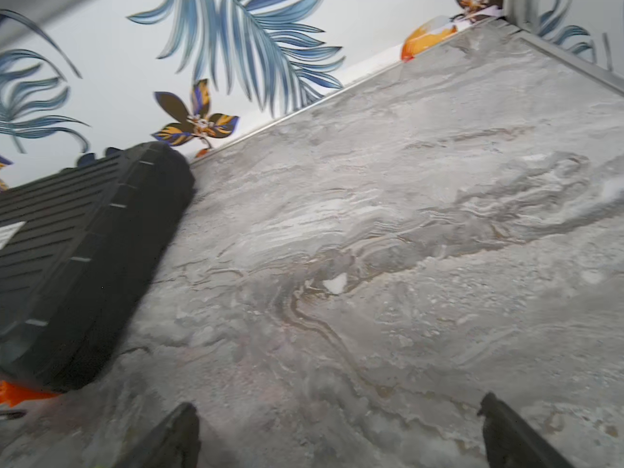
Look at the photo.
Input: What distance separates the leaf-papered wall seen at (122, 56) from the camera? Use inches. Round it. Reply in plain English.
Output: Seen from the camera, the leaf-papered wall seen at (122, 56) lies at a depth of 20 in.
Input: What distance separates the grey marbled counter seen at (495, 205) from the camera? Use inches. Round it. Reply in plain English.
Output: Seen from the camera, the grey marbled counter seen at (495, 205) lies at a depth of 10 in.
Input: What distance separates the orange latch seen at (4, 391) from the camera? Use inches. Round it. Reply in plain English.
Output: Seen from the camera, the orange latch seen at (4, 391) lies at a depth of 12 in.
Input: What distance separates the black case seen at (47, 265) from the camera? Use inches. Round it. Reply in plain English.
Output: Seen from the camera, the black case seen at (47, 265) lies at a depth of 13 in.
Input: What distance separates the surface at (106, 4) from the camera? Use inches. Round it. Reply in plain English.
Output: Seen from the camera, the surface at (106, 4) lies at a depth of 18 in.
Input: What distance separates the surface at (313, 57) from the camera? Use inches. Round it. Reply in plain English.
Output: Seen from the camera, the surface at (313, 57) lies at a depth of 20 in.
